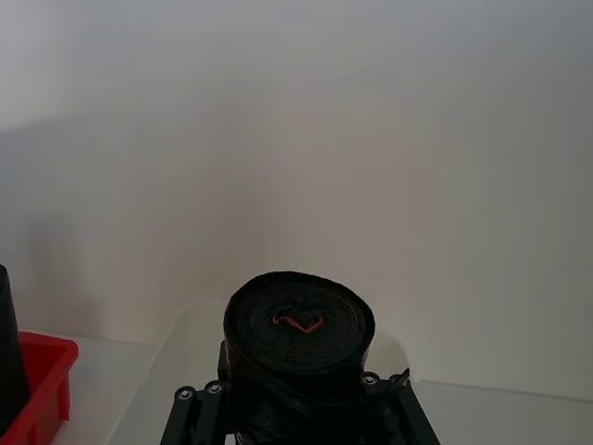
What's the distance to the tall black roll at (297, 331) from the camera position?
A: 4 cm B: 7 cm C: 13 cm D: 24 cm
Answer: C
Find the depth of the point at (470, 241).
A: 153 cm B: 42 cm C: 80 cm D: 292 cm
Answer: B
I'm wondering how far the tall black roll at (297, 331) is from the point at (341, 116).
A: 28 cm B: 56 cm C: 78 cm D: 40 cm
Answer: A
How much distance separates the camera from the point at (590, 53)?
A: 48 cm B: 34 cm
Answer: B
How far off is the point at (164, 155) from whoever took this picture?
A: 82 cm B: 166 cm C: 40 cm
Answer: C
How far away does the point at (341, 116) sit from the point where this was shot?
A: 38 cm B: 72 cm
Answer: A
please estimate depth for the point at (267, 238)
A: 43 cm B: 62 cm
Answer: A
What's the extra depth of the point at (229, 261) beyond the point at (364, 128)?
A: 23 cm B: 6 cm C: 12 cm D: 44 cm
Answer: B
